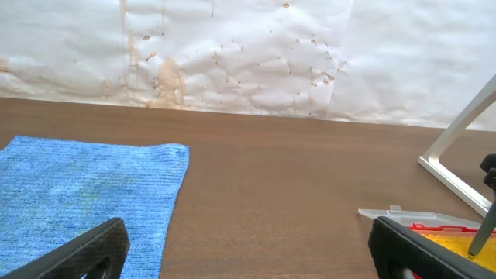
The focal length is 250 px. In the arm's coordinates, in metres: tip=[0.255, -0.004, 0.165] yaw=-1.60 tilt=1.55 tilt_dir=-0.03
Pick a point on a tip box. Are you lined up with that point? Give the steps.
Tip box: pixel (434, 230)
Going straight down, the gripper lands: below the image
Error right in the image ≈ 0.267 m
Error up in the image ≈ 0.188 m
Image right, in the arm's axes = (cos(yaw), sin(yaw)) = (cos(-1.60), sin(-1.60)) = (-0.029, -1.000)
Image up, in the arm's axes = (-sin(yaw), cos(yaw)) = (1.000, -0.029)
Move = error right * image right + error up * image up = 0.267 * (-0.029, -1.000) + 0.188 * (1.000, -0.029) = (0.180, -0.272) m
New position = tip + move = (0.255, -0.004) + (0.180, -0.272) = (0.435, -0.276) m
Distance to move = sqrt(0.180^2 + (-0.272)^2) = 0.326 m
Lined up (within 0.02 m)? 0.326 >= 0.02, so no
